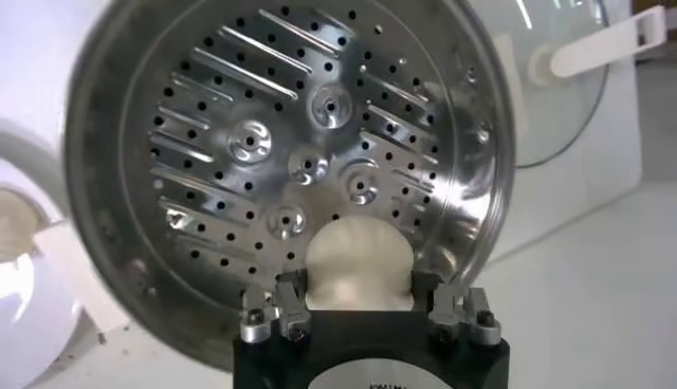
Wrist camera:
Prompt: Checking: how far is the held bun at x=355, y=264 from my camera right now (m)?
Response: 0.229

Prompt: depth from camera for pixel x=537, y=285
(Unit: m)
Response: 0.477

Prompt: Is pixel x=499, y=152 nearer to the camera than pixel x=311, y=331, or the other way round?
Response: pixel x=311, y=331

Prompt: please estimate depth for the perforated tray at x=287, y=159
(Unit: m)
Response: 0.290

